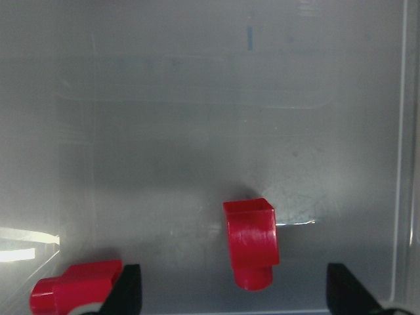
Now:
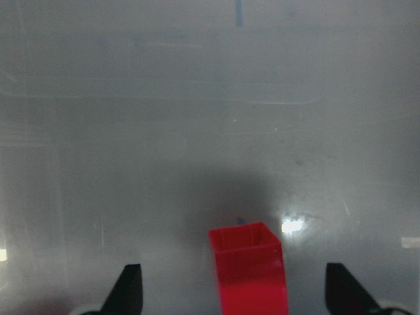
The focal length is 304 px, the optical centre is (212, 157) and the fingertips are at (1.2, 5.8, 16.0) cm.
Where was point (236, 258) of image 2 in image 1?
[241, 217]
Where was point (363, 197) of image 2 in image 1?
[346, 183]
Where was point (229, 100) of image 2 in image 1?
[241, 104]
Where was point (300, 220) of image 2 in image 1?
[293, 198]
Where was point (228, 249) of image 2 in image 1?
[237, 212]
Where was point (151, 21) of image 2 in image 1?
[183, 47]
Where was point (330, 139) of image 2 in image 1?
[319, 136]
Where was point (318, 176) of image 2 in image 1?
[309, 165]
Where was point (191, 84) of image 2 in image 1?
[211, 93]
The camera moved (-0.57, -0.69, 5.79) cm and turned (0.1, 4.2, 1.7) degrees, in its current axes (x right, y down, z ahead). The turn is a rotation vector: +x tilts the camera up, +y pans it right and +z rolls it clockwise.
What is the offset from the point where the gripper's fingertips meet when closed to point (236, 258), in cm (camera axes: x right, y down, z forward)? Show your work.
Same point in image 1: (241, 217)
Lens distortion: small
Without the rotation = (241, 217) rotated by (-0.1, -4.2, -1.7) degrees = (220, 217)
Parallax in y = 217 - 258 = -41 px
Pixels from centre = 217 - 157 = 60 px
Depth = (focal length · move down - pixels from centre · move ahead) / parallax = (304 · (-0.69) - 60 · 5.79) / (-41) = (-209.76 - 347.4) / (-41) = -557.16 / (-41) = 13.6 cm
Right of the camera = (x - centre x) · depth / focal length = (236 - 212) · 13.6 / 304 = 1.1 cm
Down from the camera = (y - centre y) · depth / focal length = (258 - 157) · 13.6 / 304 = 4.5 cm
Offset = (right, down, depth) - fingertips = (1.1, 4.5, 13.6) - (1.2, 5.8, 16.0) = (-0.1, -1.3, -2.4) cm
Would closing now pinch that exact spot? maybe
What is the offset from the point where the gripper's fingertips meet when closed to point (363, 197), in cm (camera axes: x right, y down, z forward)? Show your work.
Same point in image 1: (346, 183)
Lens distortion: small
Without the rotation = (346, 183) rotated by (-0.1, -4.2, -1.7) degrees = (321, 179)
Parallax in x = 321 - 363 = -42 px
Pixels from centre = 321 - 212 = 109 px
Depth = (focal length · move right - pixels from centre · move ahead) / parallax = (304 · (-0.57) - 109 · 5.79) / (-42) = (-173.28 - 631.11) / (-42) = -804.39 / (-42) = 19.2 cm
Right of the camera = (x - centre x) · depth / focal length = (363 - 212) · 19.2 / 304 = 9.5 cm
Down from the camera = (y - centre y) · depth / focal length = (197 - 157) · 19.2 / 304 = 2.5 cm
Offset = (right, down, depth) - fingertips = (9.5, 2.5, 19.2) - (1.2, 5.8, 16.0) = (8.3, -3.3, 3.2) cm
Would closing now pinch that exact spot? no
